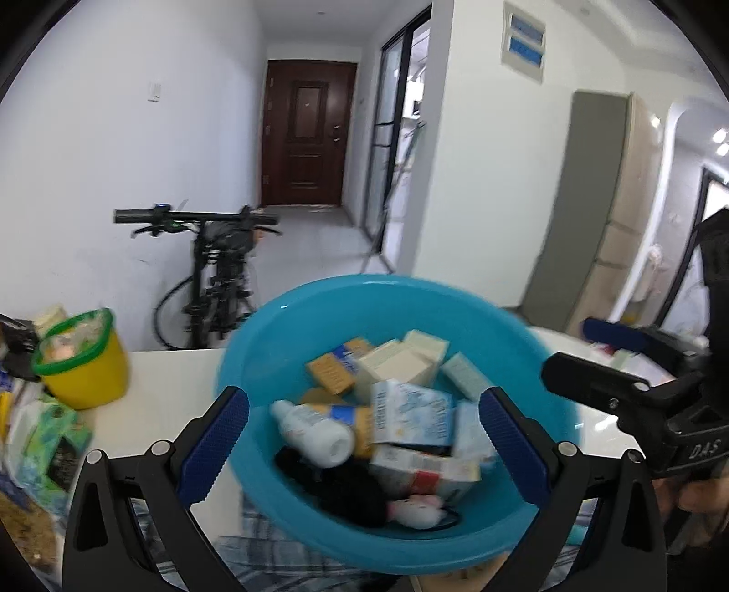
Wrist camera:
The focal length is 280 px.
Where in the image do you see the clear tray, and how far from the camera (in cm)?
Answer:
This photo doesn't show any clear tray.
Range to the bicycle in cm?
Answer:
107.0 centimeters
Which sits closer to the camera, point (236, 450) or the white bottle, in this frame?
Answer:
Point (236, 450)
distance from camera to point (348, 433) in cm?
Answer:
20.8 centimeters
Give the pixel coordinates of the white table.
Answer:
(169, 378)
